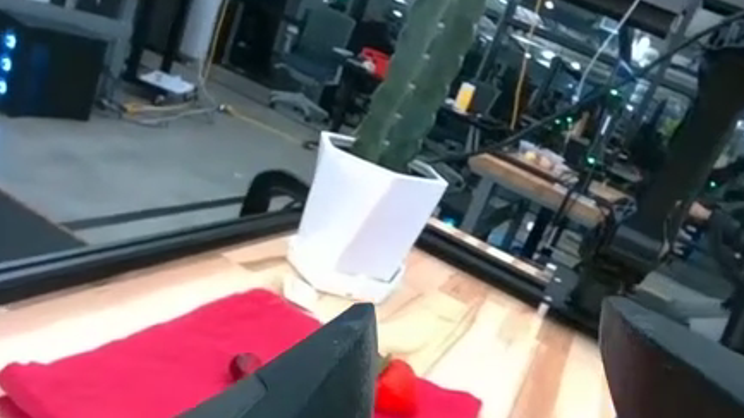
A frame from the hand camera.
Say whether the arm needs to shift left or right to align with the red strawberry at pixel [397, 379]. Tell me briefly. Looks like left.
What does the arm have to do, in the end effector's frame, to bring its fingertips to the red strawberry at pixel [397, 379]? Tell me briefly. Move 39 mm left, 193 mm down and 256 mm forward.
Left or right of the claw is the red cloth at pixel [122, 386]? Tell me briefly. Left, judging by the image.
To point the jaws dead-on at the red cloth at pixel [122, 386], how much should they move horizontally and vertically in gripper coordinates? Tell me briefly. It's 200 mm left and 150 mm down.
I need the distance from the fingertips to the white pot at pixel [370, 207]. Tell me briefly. It's 439 mm.
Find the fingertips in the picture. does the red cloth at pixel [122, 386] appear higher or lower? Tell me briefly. In the picture, the red cloth at pixel [122, 386] appears lower than the fingertips.
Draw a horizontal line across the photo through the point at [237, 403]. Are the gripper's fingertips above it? Yes.
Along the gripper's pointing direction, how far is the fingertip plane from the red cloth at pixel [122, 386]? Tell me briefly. That'd be 185 mm.
